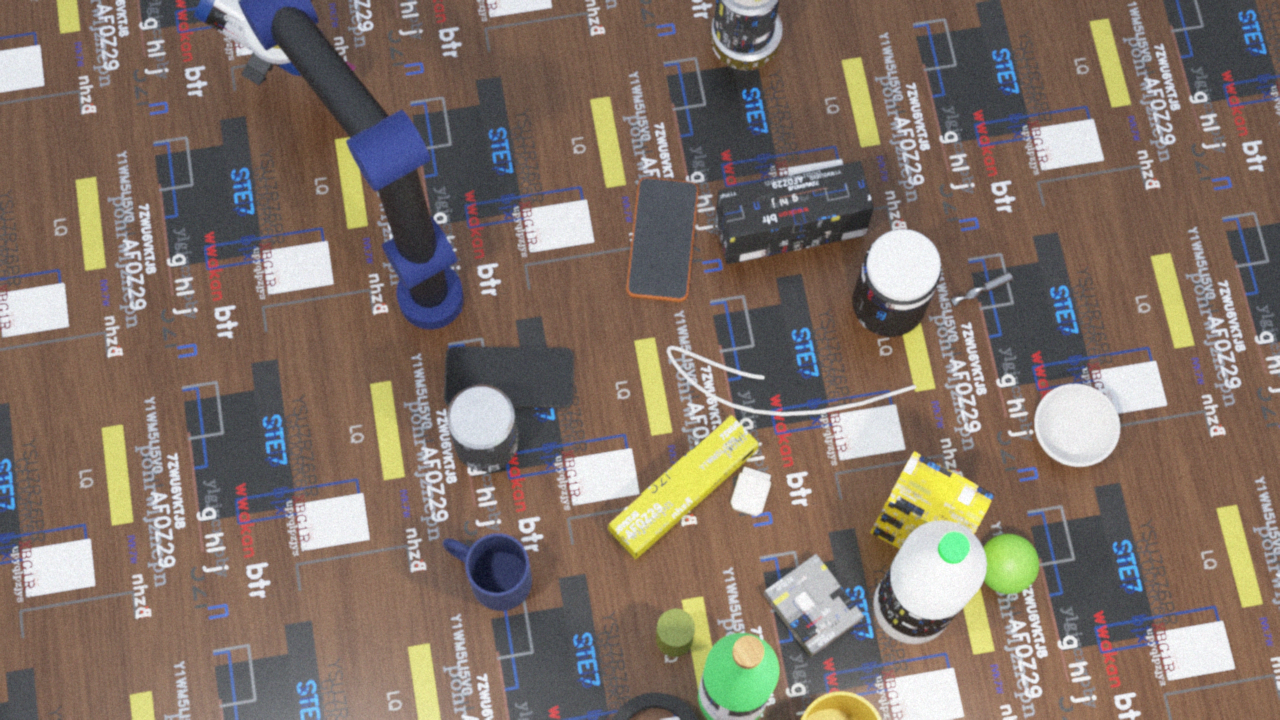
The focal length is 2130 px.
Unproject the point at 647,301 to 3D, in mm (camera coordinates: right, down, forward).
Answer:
(9, -69, 2497)

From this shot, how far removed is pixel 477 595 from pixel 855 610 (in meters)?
0.42

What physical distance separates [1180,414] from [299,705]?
1057 mm

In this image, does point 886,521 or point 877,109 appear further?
point 877,109

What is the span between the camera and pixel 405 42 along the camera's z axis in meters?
2.59

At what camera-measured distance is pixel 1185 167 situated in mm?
2555

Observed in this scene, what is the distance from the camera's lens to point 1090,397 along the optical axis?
8.015 ft

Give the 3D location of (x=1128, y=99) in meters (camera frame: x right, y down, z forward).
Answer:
(0.592, -0.316, 2.580)

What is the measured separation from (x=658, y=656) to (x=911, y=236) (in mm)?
546

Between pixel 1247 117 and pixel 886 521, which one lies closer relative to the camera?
pixel 886 521

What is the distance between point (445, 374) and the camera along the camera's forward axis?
8.071 feet

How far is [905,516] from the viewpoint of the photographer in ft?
7.49

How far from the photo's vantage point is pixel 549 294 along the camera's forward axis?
98.36 inches

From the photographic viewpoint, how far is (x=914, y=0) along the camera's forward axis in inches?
103.00

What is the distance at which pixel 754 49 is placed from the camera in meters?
2.54

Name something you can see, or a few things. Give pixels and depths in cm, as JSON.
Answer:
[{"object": "jar", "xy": [896, 283], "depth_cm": 235.8}, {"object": "mug", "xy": [495, 569], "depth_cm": 239.7}]

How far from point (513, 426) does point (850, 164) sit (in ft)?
1.63
